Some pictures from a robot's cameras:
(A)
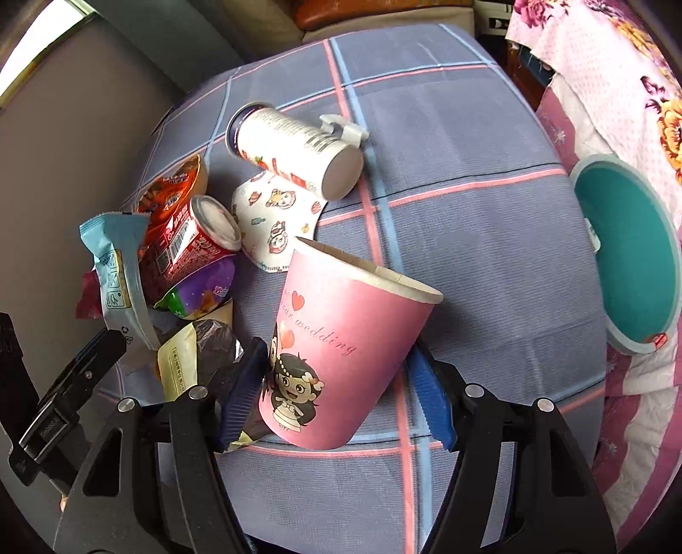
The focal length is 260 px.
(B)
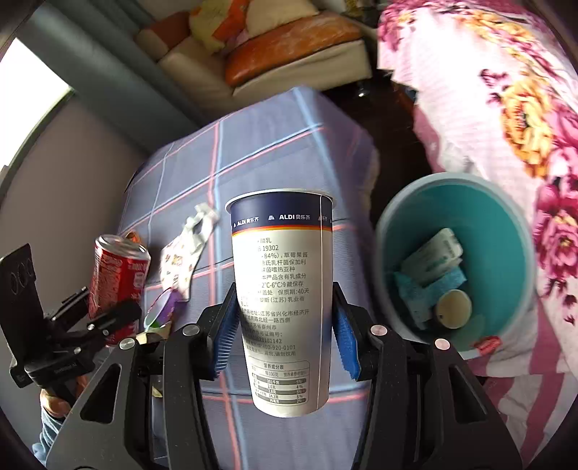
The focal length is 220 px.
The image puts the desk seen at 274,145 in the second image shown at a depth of 30 centimetres.
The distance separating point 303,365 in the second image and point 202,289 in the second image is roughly 21 centimetres.
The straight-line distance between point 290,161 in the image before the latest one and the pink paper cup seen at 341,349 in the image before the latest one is 13 centimetres.
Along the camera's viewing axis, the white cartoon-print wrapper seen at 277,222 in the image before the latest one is 20 centimetres out.
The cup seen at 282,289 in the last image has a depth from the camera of 9 centimetres.
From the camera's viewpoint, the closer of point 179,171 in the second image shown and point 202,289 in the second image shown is point 202,289 in the second image shown.
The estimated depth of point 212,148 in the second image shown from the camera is 38 centimetres.
